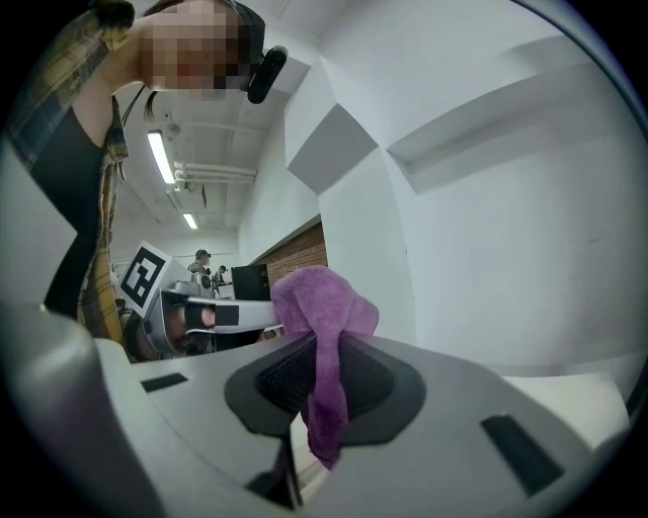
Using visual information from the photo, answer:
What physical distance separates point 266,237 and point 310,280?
1.92 m

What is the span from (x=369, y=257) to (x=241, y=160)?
9.414ft

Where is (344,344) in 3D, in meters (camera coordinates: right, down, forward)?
(0.012, 0.058, 0.093)

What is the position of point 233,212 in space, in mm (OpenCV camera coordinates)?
(-2713, -1269, 3941)

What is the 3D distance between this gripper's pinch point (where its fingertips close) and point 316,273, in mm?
41

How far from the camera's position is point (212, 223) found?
13.048ft

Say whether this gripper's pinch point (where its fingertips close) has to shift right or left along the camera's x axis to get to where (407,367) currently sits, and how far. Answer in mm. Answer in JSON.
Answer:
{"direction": "right", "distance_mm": 42}

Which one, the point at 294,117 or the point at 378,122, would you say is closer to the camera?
the point at 378,122

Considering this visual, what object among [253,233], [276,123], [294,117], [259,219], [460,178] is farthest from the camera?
[253,233]

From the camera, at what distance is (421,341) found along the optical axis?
0.42 metres

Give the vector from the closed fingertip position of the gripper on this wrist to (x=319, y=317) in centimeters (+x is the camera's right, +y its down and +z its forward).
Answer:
(0.2, -1.1, -0.5)

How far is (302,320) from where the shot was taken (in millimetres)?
105

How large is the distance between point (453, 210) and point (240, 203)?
4.36 meters

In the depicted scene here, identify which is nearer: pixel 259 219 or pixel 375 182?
pixel 375 182

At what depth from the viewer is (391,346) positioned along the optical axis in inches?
2.94

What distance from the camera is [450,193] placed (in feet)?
1.42

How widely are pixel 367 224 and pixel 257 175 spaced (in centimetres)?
238.3

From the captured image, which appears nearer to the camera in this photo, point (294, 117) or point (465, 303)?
point (465, 303)

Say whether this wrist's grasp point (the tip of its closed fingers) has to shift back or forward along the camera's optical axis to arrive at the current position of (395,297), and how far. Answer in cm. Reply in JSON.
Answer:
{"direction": "forward", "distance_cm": 35.0}

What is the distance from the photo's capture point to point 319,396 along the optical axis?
94mm

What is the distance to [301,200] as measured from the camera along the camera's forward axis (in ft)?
3.50

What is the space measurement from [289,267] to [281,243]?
0.30 metres

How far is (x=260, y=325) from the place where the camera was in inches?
5.53

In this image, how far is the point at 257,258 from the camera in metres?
2.52

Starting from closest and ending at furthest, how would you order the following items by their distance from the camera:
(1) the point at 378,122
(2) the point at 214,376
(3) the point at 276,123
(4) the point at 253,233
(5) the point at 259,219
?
(2) the point at 214,376
(1) the point at 378,122
(3) the point at 276,123
(5) the point at 259,219
(4) the point at 253,233

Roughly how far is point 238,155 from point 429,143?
110.02 inches

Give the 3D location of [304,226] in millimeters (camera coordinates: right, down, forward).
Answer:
(-169, -227, 1111)
